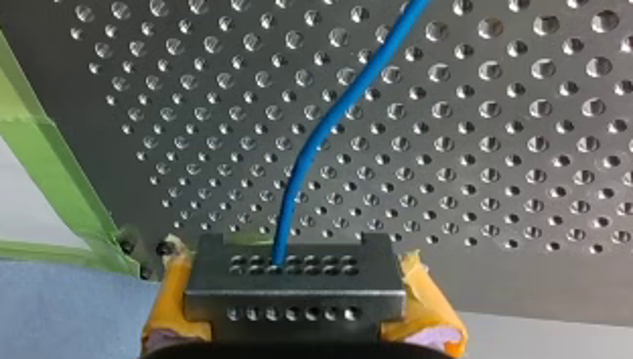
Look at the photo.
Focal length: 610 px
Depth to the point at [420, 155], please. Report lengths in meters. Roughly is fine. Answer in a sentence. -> The camera sees the point at [420, 155] at a depth of 0.30 m.
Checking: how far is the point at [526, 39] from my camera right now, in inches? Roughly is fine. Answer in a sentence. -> The point at [526, 39] sits 10 in from the camera.
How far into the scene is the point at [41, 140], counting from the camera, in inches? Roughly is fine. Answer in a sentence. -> The range from the camera to the point at [41, 140] is 14 in.
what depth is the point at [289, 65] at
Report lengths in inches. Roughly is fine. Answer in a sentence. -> Seen from the camera, the point at [289, 65] lies at a depth of 11 in.
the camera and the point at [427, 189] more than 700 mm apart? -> No.
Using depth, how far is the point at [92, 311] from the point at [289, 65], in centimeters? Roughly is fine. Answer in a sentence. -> Taking depth into account, the point at [92, 311] and the point at [289, 65] are 34 cm apart.
